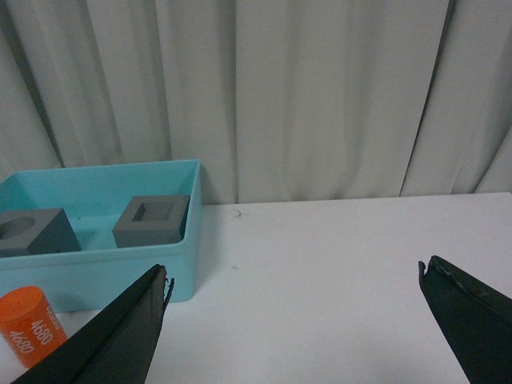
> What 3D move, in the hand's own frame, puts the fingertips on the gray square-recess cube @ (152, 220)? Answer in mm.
The hand-frame displacement from the fingertips to the gray square-recess cube @ (152, 220) is 158 mm left, 188 mm down and 299 mm forward.
